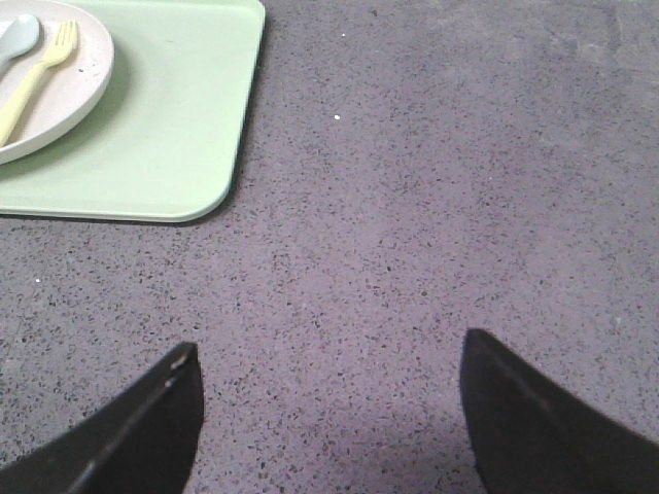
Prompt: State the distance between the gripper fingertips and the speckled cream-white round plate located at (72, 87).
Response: 39.2 cm.

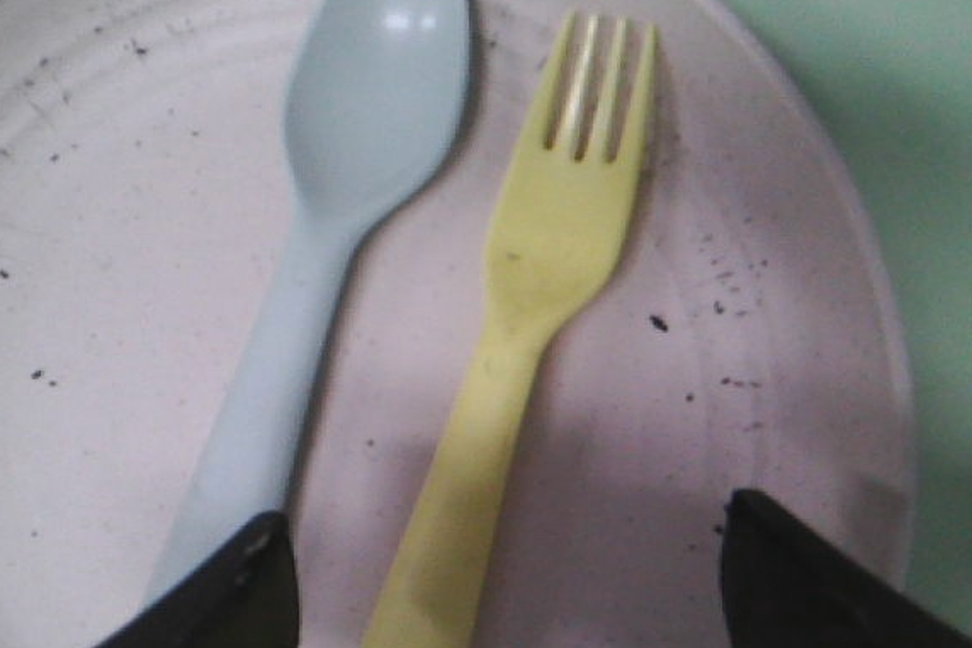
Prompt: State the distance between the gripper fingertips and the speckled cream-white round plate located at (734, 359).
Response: 6.0 cm.

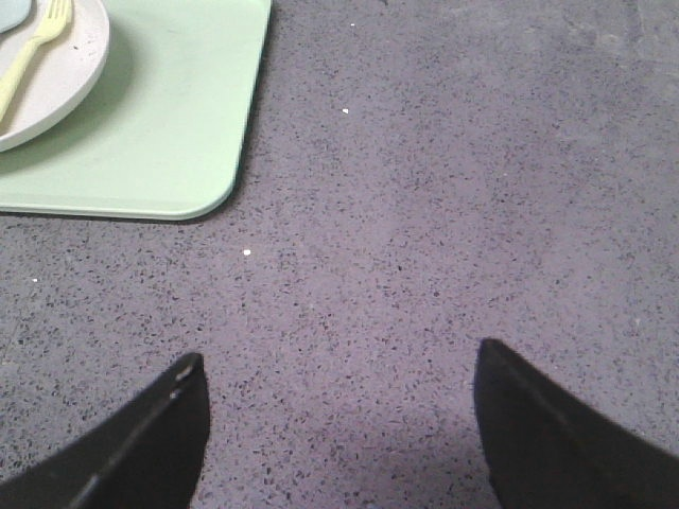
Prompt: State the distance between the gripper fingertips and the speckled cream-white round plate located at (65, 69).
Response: 40.4 cm.

